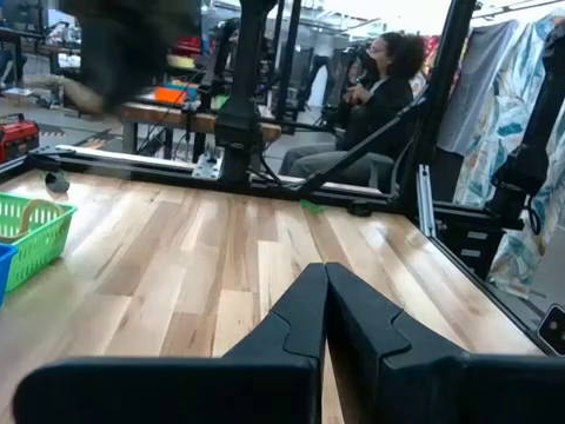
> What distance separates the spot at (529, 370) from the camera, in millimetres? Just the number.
34
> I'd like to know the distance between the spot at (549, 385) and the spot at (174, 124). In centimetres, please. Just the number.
185
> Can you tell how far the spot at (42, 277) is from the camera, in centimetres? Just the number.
40
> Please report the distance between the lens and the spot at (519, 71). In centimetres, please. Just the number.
274
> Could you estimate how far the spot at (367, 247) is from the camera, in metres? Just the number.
0.61
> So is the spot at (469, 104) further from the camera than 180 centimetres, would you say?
yes
